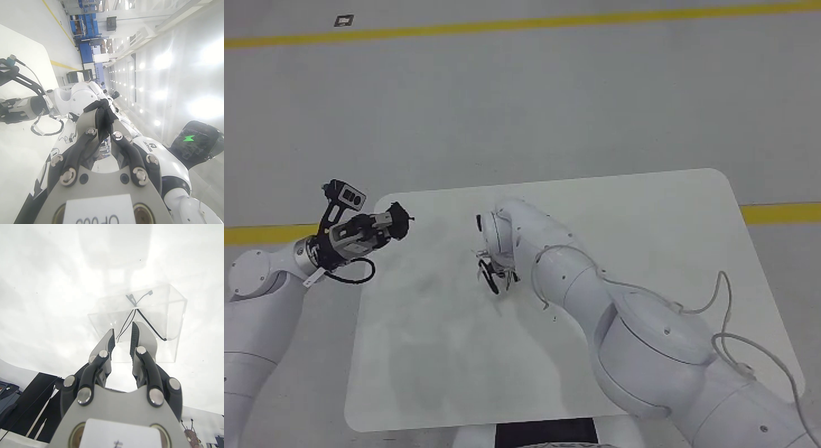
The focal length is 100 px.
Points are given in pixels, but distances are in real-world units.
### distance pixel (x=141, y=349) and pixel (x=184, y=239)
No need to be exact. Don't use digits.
Ten centimetres

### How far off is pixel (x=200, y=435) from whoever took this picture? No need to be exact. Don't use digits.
Three hundred twenty centimetres

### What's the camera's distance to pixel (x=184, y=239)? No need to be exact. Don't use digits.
Seven centimetres

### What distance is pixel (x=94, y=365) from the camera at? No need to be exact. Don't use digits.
Eight centimetres

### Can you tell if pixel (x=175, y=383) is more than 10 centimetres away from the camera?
No

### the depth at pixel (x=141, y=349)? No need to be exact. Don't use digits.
Eight centimetres

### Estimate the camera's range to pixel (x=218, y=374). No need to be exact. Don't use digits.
Nineteen centimetres

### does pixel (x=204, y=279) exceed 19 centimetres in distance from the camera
No

